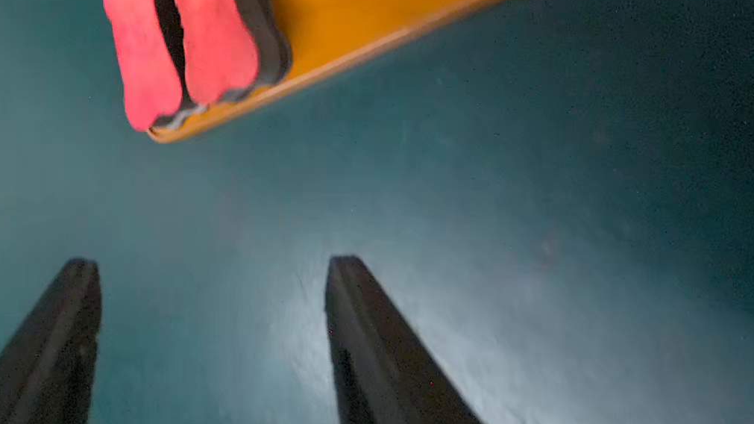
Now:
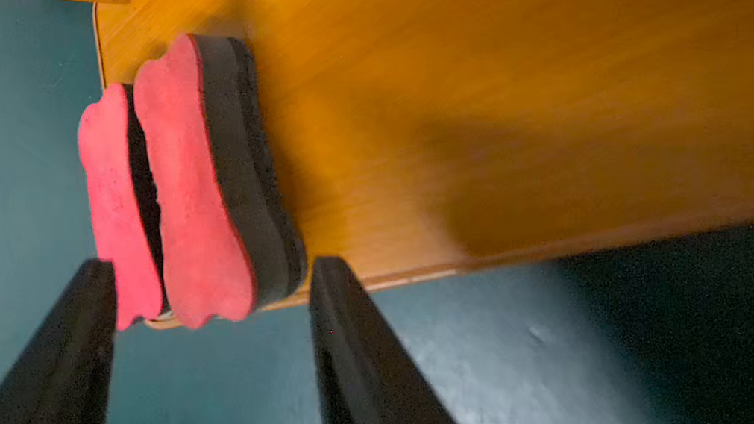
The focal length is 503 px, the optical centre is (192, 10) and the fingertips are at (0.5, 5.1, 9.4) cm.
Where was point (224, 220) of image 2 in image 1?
[239, 22]
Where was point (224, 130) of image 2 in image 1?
out of view
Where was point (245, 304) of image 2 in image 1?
[252, 74]
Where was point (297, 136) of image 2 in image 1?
out of view
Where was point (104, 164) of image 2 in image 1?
[129, 14]
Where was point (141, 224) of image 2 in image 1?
[165, 47]
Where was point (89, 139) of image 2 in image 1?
out of view
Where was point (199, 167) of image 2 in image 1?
out of view
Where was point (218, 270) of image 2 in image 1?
[232, 58]
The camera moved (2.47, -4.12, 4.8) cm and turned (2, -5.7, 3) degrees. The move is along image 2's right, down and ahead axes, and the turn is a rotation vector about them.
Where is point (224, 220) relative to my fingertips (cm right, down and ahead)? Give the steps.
Same point in image 1: (239, 22)
Lens distortion: small
Without the rotation = (239, 22) rotated by (-2, 5.7, -3) degrees = (291, 36)
Disparity in y = 36 - 220 = -184 px
Pixels from centre = 36 - 10 = 26 px
Depth = (focal length · move down - pixels from centre · move ahead) / disparity = (503 · (-4.12) - 26 · 4.8) / (-184) = (-2072.36 - 124.8) / (-184) = -2197.16 / (-184) = 11.9 cm
Right of the camera ≈ 0.8 cm
Down from the camera ≈ 4.7 cm
Offset = (right, down, depth) - fingertips = (0.8, 4.7, 11.9) - (0.5, 5.1, 9.4) = (0.3, -0.4, 2.5) cm
Would the fingertips close on that exact spot? no
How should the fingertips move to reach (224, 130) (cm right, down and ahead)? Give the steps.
Same point in image 1: out of view, so can't triangulate
Depth by eye ≈ 13.8 cm
Right of the camera ≈ 0.9 cm
Down from the camera ≈ 3.1 cm
Offset = (right, down, depth) - fingertips = (0.9, 3.1, 13.8) - (0.5, 5.1, 9.4) = (0.4, -2.0, 4.4) cm
Would the fingertips close on that exact spot? no
